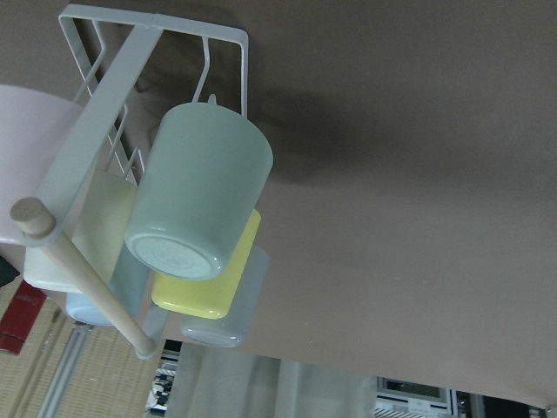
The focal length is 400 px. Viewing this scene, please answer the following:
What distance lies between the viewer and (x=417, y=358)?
0.92 m

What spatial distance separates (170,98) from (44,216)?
18.7cm

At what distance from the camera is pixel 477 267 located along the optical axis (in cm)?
50.8

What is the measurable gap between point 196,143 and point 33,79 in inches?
8.57

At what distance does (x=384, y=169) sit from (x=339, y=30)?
0.15 m

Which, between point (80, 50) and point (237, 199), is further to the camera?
point (80, 50)

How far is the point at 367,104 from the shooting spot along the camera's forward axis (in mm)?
311

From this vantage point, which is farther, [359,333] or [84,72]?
[359,333]

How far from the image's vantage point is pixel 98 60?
0.30 meters

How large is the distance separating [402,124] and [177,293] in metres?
0.21

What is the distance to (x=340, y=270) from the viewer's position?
0.58 meters

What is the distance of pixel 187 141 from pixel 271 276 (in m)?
0.44

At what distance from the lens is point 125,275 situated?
0.985 ft

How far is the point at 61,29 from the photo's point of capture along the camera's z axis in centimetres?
29.1

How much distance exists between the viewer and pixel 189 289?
0.922ft

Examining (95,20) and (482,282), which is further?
(482,282)

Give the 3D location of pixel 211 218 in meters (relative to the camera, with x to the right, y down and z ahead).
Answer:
(-0.034, 0.003, 0.204)

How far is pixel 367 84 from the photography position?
0.29 m

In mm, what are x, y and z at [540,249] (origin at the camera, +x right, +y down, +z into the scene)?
(292, 42, 449)

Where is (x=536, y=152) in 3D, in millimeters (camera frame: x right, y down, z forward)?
(208, -47, 326)

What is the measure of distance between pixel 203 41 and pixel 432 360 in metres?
0.88

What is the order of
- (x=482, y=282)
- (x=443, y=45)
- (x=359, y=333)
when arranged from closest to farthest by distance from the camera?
(x=443, y=45) → (x=482, y=282) → (x=359, y=333)

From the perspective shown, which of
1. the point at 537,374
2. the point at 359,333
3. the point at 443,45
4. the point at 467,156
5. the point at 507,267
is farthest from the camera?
the point at 537,374
